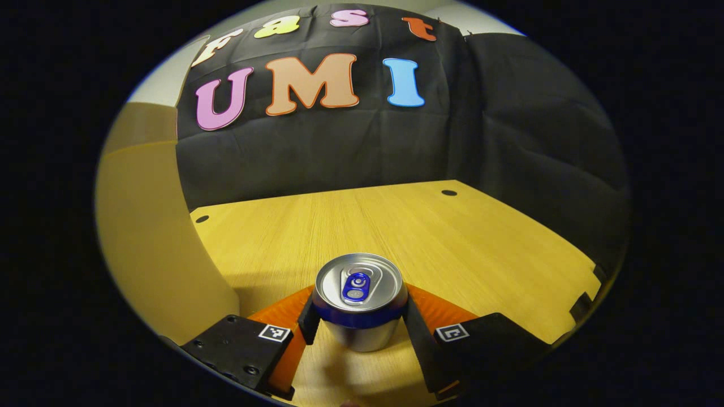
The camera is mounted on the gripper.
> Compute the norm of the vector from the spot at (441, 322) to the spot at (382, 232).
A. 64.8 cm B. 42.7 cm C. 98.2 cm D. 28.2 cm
D.
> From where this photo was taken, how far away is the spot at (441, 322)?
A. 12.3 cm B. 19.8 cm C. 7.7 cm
C.
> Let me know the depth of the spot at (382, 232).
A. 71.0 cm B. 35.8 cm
B.
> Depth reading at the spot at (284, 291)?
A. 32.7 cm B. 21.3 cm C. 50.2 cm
B.
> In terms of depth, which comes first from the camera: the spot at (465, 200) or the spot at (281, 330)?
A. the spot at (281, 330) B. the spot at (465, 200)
A.
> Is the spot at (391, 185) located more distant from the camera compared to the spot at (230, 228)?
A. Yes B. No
A.
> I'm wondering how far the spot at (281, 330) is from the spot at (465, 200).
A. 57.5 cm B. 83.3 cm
A.
